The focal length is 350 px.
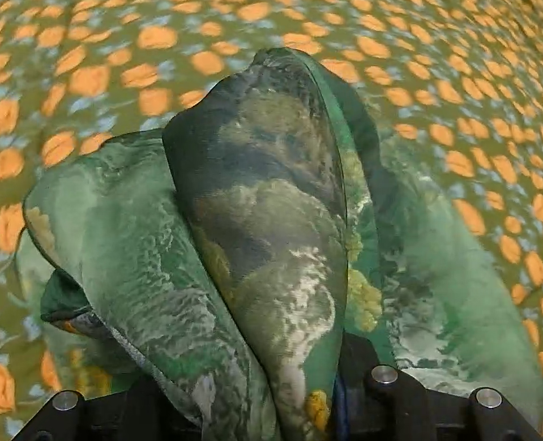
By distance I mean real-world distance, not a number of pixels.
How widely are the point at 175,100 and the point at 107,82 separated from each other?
8.6 centimetres

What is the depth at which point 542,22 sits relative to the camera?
768mm

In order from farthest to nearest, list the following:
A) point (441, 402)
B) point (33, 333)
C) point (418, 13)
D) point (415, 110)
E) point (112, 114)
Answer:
point (418, 13)
point (415, 110)
point (112, 114)
point (33, 333)
point (441, 402)

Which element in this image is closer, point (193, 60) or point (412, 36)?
point (193, 60)

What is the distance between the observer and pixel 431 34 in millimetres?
529

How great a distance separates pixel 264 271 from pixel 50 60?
44.0cm

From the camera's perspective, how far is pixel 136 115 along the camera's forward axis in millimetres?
334

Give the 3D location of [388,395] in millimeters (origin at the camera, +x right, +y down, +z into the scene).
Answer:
(27, 41, 71)

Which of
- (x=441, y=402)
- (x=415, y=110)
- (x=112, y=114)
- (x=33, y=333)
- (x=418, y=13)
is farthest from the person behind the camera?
(x=418, y=13)

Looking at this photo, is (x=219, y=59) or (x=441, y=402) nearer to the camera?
(x=441, y=402)

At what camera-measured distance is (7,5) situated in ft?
1.188

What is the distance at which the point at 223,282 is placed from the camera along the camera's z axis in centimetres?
8.4

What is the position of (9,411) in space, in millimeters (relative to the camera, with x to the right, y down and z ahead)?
(-225, 165, 203)

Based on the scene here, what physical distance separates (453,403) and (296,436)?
4.0 centimetres

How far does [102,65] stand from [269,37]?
21.8 centimetres

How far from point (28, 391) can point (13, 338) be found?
48mm

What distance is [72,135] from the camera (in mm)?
310

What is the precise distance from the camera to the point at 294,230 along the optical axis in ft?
0.274

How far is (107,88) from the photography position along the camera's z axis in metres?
0.338

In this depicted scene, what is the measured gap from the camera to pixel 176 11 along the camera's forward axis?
0.411 metres

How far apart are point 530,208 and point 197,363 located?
0.500 m

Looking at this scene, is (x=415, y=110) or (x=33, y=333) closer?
(x=33, y=333)

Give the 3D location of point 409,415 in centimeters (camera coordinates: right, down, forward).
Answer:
(2.9, 4.2, 6.2)
